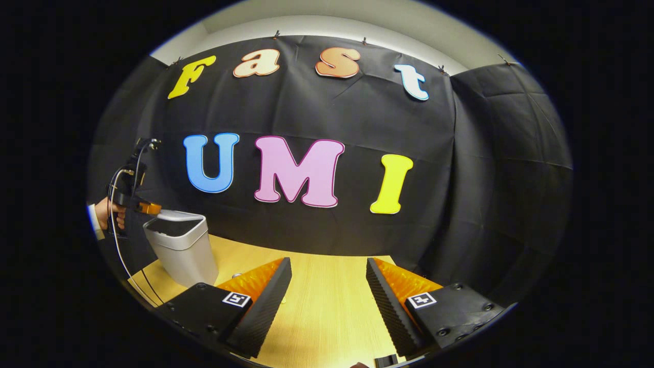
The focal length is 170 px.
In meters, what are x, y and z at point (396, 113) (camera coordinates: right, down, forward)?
(0.289, -0.337, 0.593)

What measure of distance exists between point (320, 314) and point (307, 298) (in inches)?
3.57

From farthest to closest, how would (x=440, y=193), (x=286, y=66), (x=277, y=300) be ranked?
1. (x=440, y=193)
2. (x=286, y=66)
3. (x=277, y=300)

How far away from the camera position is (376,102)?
57.9 cm

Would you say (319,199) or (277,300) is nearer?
(277,300)

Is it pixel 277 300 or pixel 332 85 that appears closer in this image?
pixel 277 300

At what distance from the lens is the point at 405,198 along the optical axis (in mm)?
700

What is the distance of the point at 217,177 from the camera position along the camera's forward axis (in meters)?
0.633

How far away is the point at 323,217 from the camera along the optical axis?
712mm

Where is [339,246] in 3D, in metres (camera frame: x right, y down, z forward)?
(0.062, 0.351, 0.764)

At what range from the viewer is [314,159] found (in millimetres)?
634

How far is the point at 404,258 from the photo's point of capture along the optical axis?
2.665 feet

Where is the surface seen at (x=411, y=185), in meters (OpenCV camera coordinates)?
(0.383, 0.006, 0.682)

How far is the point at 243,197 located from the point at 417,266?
1.120 meters

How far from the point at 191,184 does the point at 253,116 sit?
0.503 meters

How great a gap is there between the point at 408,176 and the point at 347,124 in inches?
14.48

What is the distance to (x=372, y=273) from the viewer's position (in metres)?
0.115

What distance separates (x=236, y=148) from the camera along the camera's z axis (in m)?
0.608

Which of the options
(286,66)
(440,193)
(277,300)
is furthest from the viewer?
(440,193)

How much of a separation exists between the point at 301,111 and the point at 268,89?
0.622ft

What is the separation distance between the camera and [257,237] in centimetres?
74.2

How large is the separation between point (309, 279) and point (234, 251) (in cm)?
40.7

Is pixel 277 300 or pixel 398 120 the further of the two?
pixel 398 120
